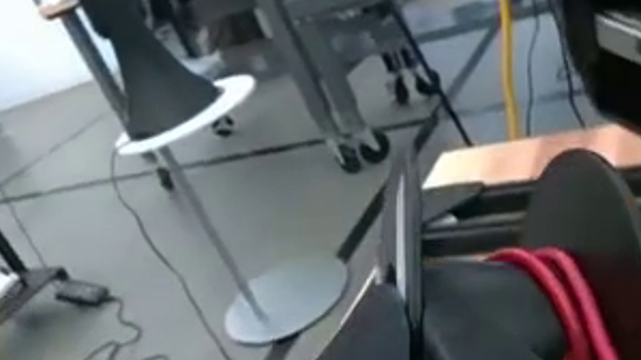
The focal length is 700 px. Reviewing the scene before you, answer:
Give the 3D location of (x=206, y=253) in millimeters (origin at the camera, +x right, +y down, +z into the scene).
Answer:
(-414, 272, 2564)

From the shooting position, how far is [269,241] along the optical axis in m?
2.440

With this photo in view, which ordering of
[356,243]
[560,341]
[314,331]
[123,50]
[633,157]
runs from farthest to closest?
1. [356,243]
2. [314,331]
3. [123,50]
4. [633,157]
5. [560,341]

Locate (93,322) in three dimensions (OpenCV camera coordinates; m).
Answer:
(-0.800, 0.504, 2.469)

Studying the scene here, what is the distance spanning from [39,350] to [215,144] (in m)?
1.490

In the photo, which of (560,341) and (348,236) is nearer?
(560,341)

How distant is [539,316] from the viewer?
115 millimetres

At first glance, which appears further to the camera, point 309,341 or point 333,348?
point 309,341

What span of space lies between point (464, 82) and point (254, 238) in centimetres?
114.4

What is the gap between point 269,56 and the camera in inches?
126.95

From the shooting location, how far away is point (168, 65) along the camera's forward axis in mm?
1745

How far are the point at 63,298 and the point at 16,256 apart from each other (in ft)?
0.945

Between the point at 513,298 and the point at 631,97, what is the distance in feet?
0.268

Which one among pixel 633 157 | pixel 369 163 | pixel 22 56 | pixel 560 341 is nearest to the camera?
pixel 560 341

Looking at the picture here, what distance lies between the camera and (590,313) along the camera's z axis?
116 mm

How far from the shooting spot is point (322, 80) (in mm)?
2564

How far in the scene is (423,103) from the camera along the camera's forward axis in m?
2.909

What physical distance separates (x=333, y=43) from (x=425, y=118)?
0.501 m

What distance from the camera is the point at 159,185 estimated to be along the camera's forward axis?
3.493 metres

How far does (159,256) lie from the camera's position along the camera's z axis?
272.8 centimetres

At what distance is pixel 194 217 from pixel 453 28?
133.5 centimetres

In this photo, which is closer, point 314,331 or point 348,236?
point 314,331

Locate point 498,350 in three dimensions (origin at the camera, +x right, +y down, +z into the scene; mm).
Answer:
(20, 19, 76)
